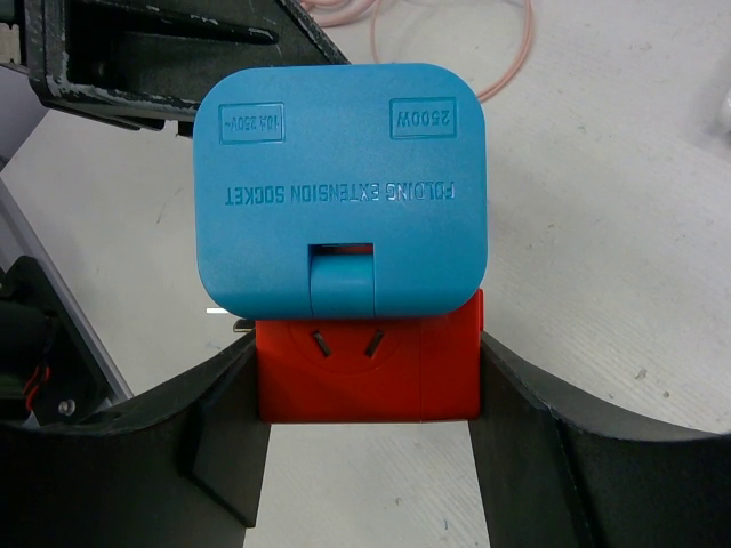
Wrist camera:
Between the socket seen at (367, 371) and pixel (372, 146), which is at greater depth?
the socket seen at (367, 371)
Please give distance of pixel (372, 146) from the socket seen at (367, 371). (in cm)
about 5.7cm
how far between pixel (119, 206) and pixel (495, 381)
(in cm)
about 45.0cm
Does the camera see pixel (616, 203) at a greater distance than pixel (495, 381)? Reply YES or NO.
YES
